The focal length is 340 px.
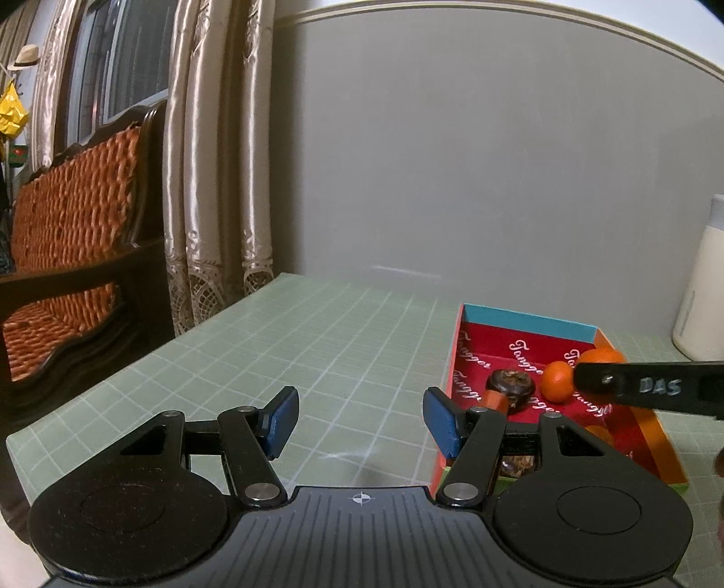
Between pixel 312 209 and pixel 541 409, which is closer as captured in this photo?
pixel 541 409

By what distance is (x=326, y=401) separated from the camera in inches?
11.04

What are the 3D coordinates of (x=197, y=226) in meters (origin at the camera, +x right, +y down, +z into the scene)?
(-0.283, -0.149, 0.525)

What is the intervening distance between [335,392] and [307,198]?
0.441m

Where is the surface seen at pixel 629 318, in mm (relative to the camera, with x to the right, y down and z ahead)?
(473, 10, 458)

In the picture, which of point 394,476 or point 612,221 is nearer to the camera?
point 394,476

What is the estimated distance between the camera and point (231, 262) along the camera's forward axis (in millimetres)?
618

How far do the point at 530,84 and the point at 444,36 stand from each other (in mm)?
164

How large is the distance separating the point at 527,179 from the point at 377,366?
1.267 ft

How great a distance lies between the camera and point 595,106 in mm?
370

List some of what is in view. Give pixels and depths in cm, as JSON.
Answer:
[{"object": "green bench", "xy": [280, 343], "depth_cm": 36.8}, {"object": "dark brown fruit", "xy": [511, 384], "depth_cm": 26.4}]

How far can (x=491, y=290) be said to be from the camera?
1.794 ft

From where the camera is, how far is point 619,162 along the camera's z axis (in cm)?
38.8

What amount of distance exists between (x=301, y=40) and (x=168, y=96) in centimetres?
27.7

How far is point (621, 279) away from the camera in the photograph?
1.468ft

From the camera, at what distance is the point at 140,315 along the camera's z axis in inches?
23.66

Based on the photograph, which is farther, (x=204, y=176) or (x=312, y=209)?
(x=312, y=209)

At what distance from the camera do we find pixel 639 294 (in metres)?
0.440
